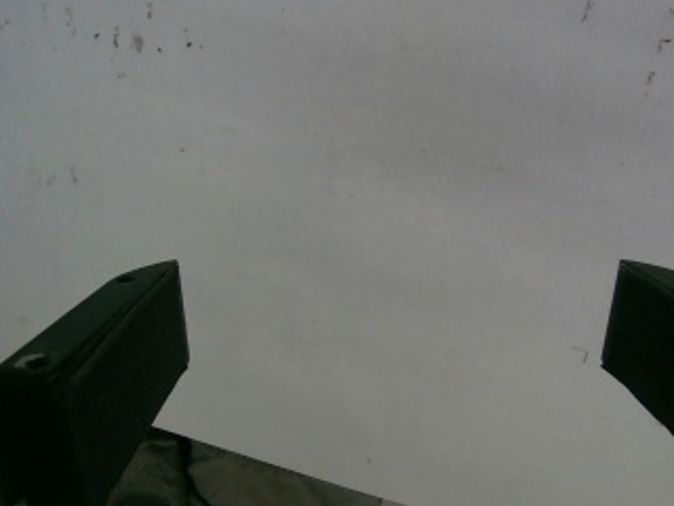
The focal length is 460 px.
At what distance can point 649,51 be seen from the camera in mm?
152

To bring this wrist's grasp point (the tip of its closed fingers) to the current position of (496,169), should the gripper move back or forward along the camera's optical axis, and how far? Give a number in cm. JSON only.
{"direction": "forward", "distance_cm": 6.0}

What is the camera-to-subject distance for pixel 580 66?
157 mm

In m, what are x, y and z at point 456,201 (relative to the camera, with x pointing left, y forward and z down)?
(-0.047, 0.178, -0.020)

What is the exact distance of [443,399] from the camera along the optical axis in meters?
0.201

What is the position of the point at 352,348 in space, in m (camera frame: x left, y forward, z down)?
(-0.007, 0.204, 0.043)

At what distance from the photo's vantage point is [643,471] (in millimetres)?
190

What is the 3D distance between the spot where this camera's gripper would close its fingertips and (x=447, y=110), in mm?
90

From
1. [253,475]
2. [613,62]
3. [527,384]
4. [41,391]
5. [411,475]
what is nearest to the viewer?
[41,391]

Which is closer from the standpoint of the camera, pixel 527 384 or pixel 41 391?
pixel 41 391

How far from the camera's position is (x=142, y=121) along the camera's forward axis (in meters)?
0.198

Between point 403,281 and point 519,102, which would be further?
point 403,281

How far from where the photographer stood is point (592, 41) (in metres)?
0.155

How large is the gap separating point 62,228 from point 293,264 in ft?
0.380

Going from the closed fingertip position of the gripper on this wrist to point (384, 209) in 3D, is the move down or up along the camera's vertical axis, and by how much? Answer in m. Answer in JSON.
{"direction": "up", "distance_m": 0.026}

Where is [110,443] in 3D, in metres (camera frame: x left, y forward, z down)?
(0.034, 0.069, 0.029)

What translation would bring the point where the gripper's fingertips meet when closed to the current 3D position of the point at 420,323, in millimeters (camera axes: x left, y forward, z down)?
(-23, 83, 22)

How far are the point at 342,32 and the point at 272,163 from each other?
0.187 ft

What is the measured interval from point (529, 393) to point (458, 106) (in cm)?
12.2

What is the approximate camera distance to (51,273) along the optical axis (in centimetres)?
22.9

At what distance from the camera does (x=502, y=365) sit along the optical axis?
7.54 inches

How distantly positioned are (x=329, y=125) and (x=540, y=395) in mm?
143

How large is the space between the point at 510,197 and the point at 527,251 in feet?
0.075

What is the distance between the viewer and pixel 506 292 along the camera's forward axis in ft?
0.601

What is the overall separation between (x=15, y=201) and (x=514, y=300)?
234mm

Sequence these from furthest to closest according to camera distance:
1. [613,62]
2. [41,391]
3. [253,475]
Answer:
[253,475]
[613,62]
[41,391]

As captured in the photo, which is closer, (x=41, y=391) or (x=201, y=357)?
(x=41, y=391)
